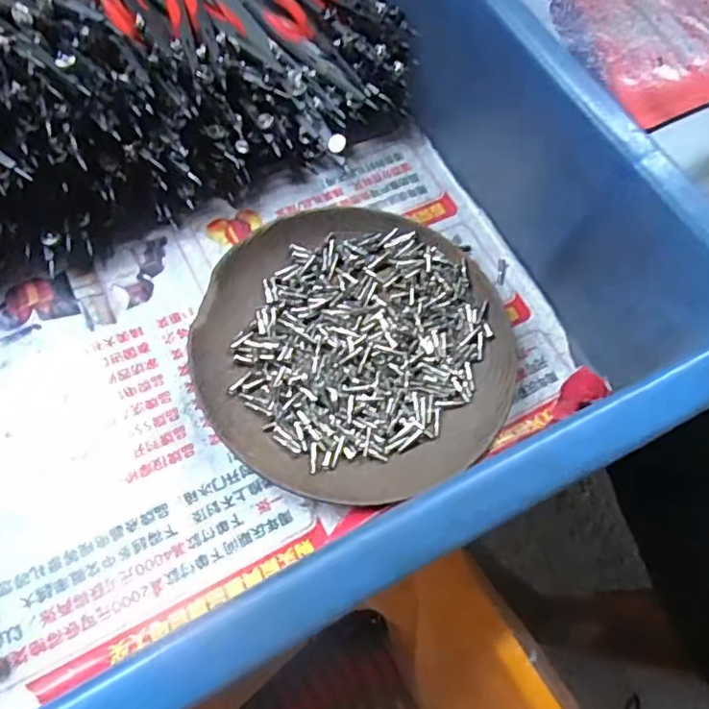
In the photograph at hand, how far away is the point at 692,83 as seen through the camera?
0.312 metres

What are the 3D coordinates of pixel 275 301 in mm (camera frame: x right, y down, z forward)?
(-31, -21, 222)

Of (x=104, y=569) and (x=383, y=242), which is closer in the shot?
(x=104, y=569)

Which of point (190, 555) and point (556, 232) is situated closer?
point (190, 555)

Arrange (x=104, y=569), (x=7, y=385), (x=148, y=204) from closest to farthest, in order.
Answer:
(x=104, y=569) < (x=7, y=385) < (x=148, y=204)

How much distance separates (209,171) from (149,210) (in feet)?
0.100

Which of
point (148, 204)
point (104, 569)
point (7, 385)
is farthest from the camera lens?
point (148, 204)

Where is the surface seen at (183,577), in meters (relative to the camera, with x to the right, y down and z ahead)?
(-0.055, 0.072, 0.187)

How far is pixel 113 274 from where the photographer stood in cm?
23.1

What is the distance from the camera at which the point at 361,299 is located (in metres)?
0.229

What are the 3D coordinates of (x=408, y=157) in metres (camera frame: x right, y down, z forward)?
(0.025, -0.092, 0.267)

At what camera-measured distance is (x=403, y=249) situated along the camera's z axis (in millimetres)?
233

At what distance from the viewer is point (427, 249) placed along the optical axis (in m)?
0.231

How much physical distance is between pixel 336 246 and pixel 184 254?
6.3 cm

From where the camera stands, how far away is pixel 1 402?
8.06 inches

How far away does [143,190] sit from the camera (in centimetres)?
23.6

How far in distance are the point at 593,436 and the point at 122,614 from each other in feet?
0.491

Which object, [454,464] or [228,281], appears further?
[228,281]

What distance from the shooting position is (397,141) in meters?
0.269

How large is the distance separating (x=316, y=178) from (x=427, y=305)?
0.082m

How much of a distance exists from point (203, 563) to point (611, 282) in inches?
6.73

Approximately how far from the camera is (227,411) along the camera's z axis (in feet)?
0.657

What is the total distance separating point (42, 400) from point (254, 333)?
0.079 meters
